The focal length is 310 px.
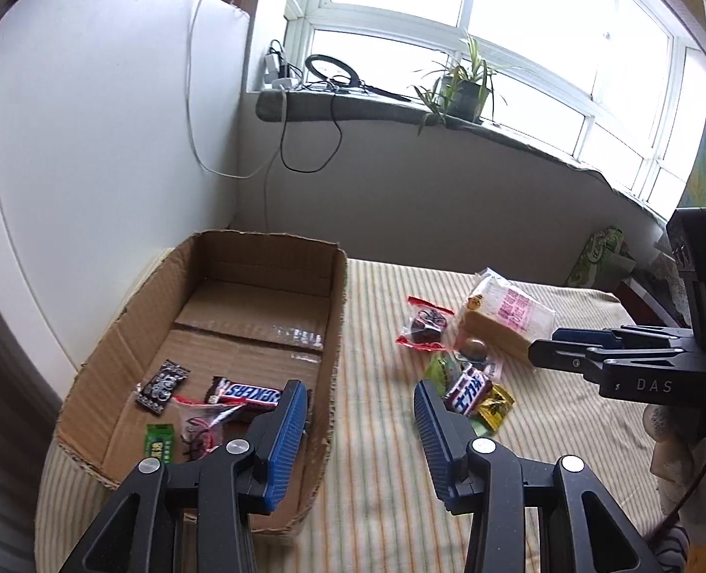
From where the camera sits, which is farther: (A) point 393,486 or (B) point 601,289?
(B) point 601,289

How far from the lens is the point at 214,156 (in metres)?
0.528

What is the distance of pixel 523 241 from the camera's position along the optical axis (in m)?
0.831

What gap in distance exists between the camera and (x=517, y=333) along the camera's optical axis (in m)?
0.295

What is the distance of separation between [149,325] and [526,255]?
973mm

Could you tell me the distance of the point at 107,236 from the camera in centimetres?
25.3

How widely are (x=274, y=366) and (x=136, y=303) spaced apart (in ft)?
0.435

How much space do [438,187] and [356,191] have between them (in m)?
0.207

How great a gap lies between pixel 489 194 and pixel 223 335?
2.424 feet

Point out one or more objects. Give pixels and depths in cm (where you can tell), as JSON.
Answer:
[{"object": "clear red-edged packet", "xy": [201, 427]}, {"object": "windowsill", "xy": [417, 110], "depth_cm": 61.8}, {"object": "open cardboard box", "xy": [334, 326]}, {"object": "black packet", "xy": [162, 388], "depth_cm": 20.0}, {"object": "green packet", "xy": [160, 444], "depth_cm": 16.4}]

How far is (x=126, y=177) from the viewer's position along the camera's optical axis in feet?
0.883

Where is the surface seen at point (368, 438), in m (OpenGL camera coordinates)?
(0.011, -0.114, -0.211)

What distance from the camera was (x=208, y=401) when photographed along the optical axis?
0.650 feet

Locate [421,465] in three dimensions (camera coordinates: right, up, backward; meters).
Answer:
(0.051, -0.132, -0.197)

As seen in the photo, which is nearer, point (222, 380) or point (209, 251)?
point (222, 380)

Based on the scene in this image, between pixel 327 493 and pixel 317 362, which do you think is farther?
pixel 317 362

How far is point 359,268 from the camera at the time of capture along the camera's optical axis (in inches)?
15.41

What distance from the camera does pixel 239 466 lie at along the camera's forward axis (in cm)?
6.7
